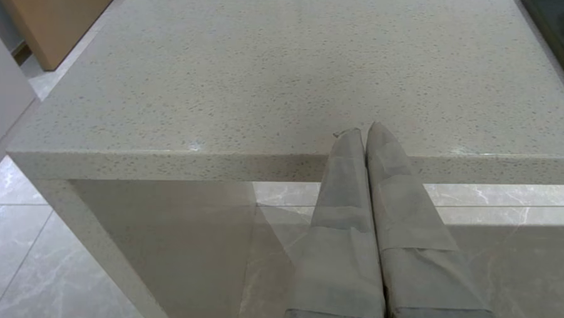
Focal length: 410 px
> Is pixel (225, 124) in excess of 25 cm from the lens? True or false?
True
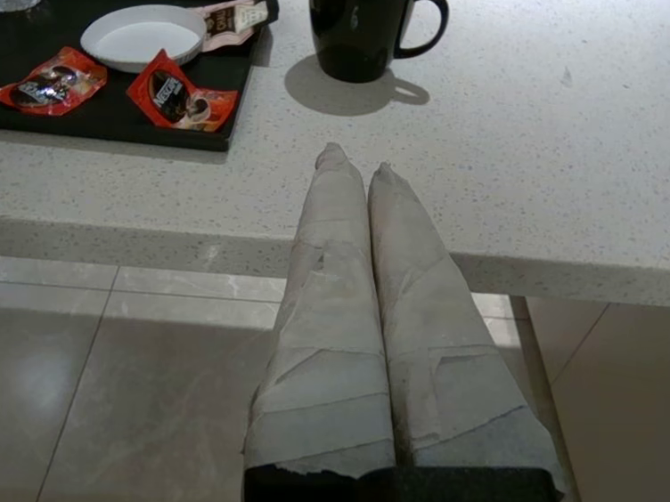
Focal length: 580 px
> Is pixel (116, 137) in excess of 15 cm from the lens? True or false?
True
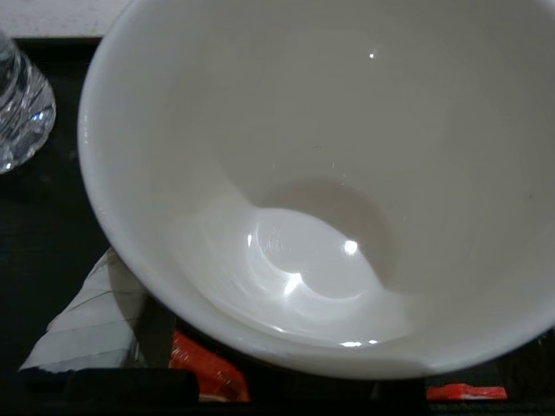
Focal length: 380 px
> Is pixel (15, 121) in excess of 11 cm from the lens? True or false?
True
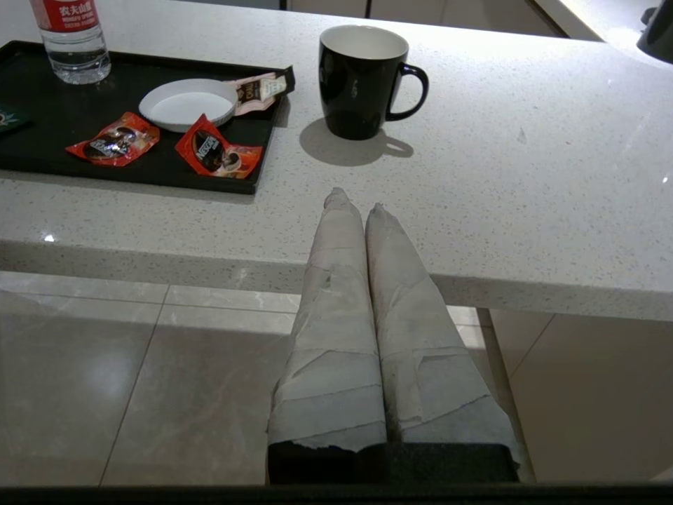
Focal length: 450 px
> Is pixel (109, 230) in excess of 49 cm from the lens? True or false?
False
